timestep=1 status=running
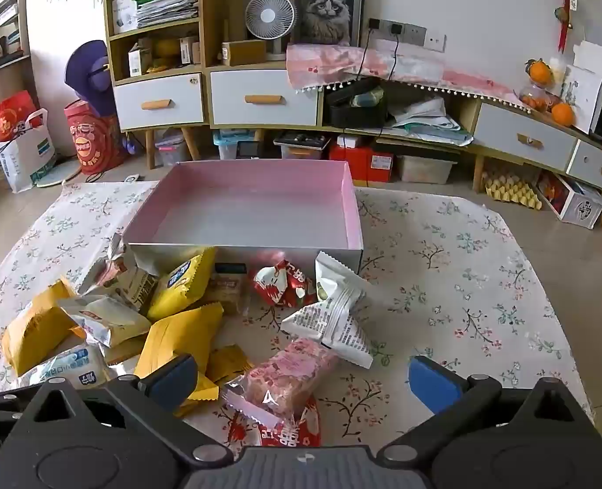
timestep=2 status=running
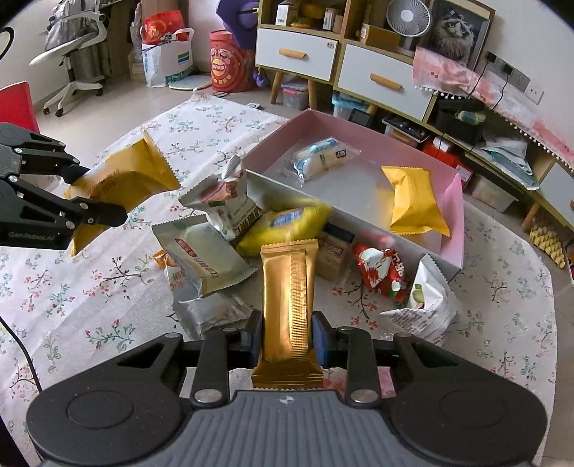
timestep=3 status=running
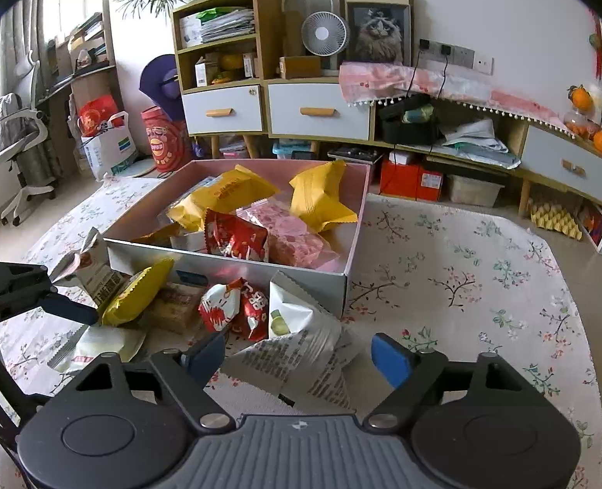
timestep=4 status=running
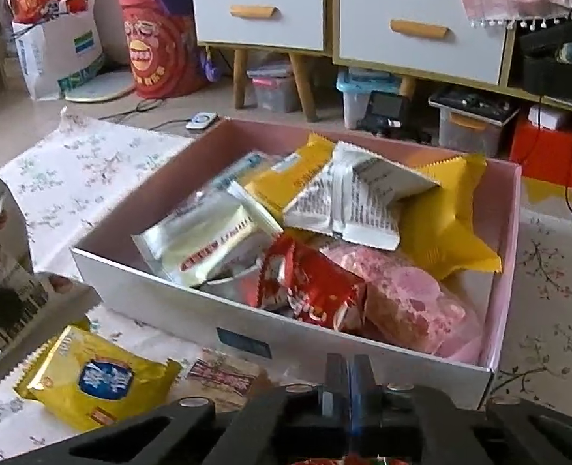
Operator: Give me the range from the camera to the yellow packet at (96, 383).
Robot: 23.2 centimeters
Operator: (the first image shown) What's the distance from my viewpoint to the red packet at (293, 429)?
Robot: 17.4 centimeters
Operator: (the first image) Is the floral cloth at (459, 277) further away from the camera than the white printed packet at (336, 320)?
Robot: yes
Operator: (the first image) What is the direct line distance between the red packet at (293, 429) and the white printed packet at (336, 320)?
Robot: 9.1 centimeters
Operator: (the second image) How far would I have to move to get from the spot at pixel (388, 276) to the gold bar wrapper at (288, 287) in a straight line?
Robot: 11.4 centimeters
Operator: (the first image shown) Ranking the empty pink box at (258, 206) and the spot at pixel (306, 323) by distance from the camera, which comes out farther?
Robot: the empty pink box at (258, 206)
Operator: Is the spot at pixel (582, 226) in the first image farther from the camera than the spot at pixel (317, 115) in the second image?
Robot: yes
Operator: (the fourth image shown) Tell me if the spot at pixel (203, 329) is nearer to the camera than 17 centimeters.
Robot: no
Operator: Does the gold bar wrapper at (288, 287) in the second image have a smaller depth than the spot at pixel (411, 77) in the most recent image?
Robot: yes
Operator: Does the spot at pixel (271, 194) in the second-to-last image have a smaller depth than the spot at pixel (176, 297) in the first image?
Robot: no
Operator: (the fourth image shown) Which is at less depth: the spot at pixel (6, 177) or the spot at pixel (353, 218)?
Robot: the spot at pixel (353, 218)
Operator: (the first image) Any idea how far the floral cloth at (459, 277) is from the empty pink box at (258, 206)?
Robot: 26.7 centimeters
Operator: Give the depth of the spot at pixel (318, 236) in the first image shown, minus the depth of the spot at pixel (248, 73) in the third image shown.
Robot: -64.8 centimeters
